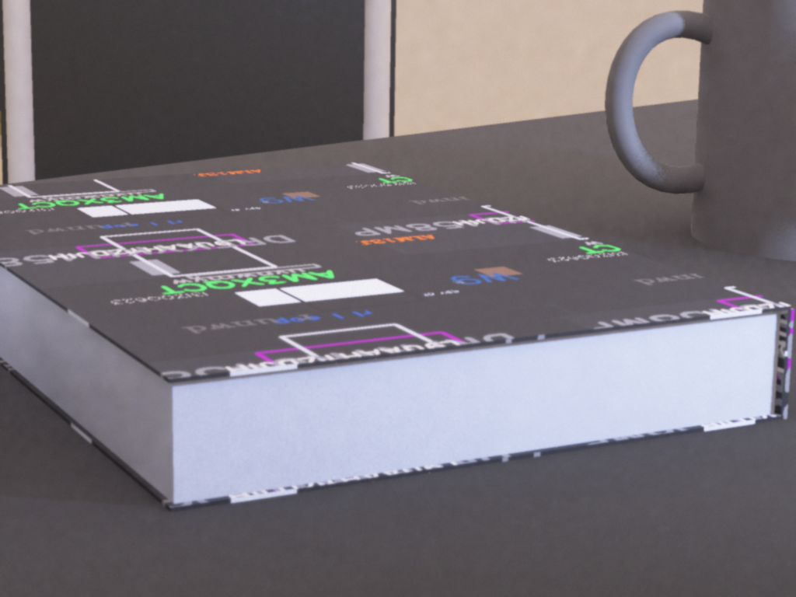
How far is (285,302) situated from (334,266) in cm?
4.4

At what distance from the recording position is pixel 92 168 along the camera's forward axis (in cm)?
200.8

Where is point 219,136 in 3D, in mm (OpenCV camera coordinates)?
(-192, -174, 2020)

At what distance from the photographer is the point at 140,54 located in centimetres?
198.8

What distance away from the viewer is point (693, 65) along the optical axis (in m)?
3.449

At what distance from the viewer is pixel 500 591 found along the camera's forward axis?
35.6 cm

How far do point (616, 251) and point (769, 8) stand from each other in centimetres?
16.2

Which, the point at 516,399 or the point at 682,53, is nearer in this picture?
the point at 516,399

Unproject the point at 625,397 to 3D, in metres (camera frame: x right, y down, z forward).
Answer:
(0.054, 0.024, 0.447)

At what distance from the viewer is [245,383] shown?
0.399m

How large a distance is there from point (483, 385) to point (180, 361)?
7.1 centimetres

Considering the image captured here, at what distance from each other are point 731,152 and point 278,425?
1.004 feet

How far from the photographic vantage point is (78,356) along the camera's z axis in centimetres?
44.8

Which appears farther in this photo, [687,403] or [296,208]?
[296,208]

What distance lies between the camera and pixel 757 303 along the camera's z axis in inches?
18.26

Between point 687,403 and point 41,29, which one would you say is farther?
point 41,29

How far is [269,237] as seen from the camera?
0.534m
